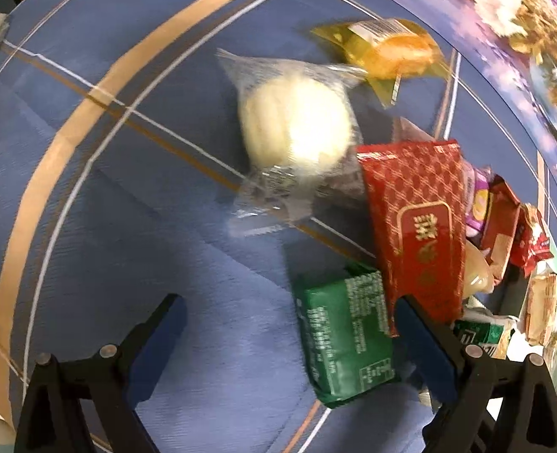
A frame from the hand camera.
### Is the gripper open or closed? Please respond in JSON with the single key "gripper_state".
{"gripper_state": "open"}

### I need to know which is nearer the camera, point [346, 219] or the long red packet located at [416, 225].
long red packet located at [416, 225]

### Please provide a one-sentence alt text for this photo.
Several small wrapped items lie on a dark blue striped cloth, with dark gripper fingers visible at the bottom of the view.

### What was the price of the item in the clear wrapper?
The price of that item cannot be determined from the photo.

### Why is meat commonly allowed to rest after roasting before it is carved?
Resting allows the juices to redistribute, so that less liquid is lost when the meat is carved.

